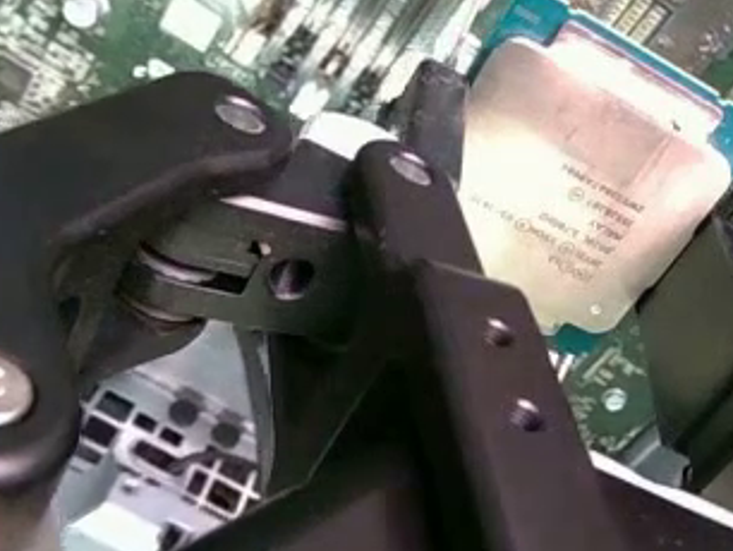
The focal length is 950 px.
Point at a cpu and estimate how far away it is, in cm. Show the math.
Location: (597, 200)
Edge pixels: (464, 105), (686, 243)
Size in the image = √((686 − 464)² + (243 − 105)²) = 261 px
True size ≈ 4.3 cm
Distance from the camera = focal length × true size / size in the image = 950 × 4.3 / 261 = 15.7 cm
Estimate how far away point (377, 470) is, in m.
0.08
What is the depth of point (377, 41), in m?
0.25
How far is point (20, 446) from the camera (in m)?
0.06
